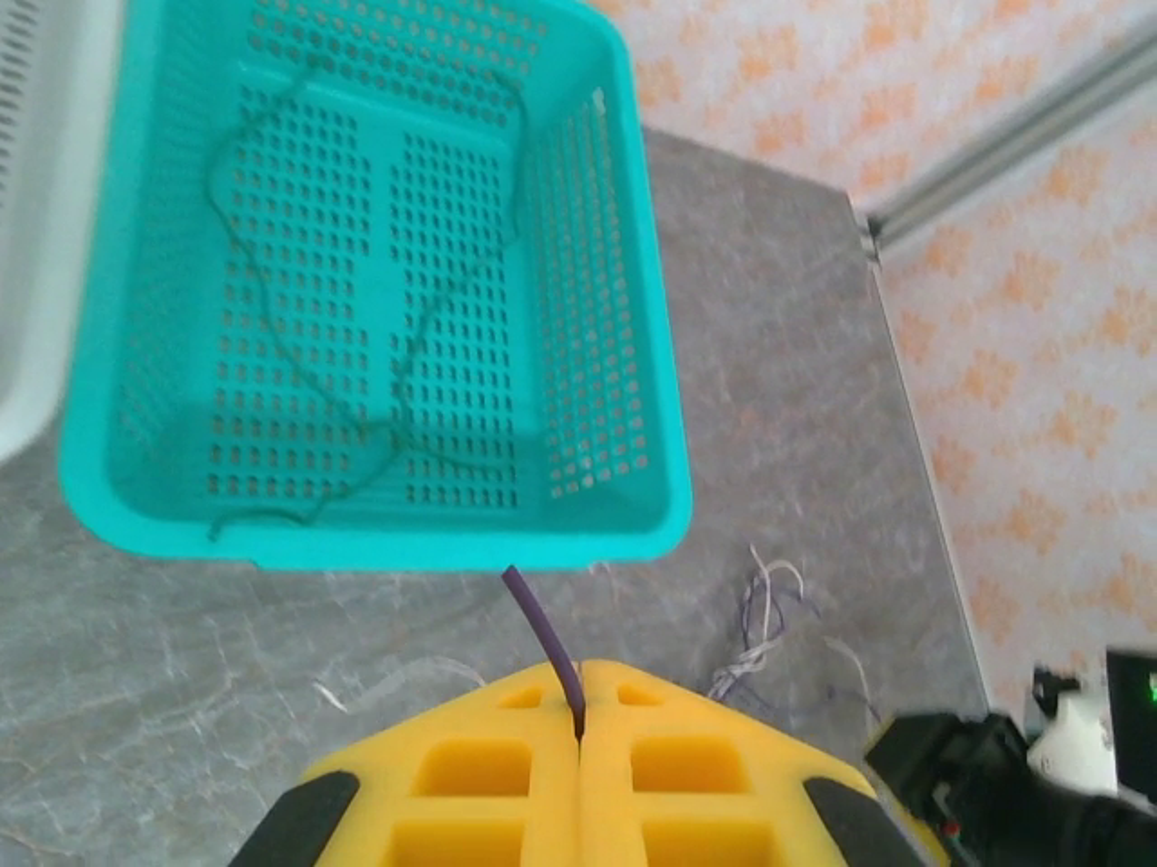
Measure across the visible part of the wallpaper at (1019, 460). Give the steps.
True span ≈ 49.6 cm
Edge pixels: (1019, 170), (1019, 708)
Span in pixels = 708 − 170 = 538 px
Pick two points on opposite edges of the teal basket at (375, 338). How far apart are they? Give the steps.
True span ≈ 26.5 cm
Edge pixels: (87, 285), (662, 285)
Span in pixels = 662 − 87 = 575 px
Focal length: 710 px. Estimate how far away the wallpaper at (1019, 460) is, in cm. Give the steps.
Depth = focal length × true span ÷ span in pixels = 710 × 49.6 ÷ 538 = 65.5 cm
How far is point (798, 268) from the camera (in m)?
0.641
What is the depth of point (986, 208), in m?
0.691
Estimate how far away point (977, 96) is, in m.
0.618
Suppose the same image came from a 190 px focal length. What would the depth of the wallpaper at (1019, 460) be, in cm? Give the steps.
Depth = focal length × true span ÷ span in pixels = 190 × 49.6 ÷ 538 = 17.5 cm
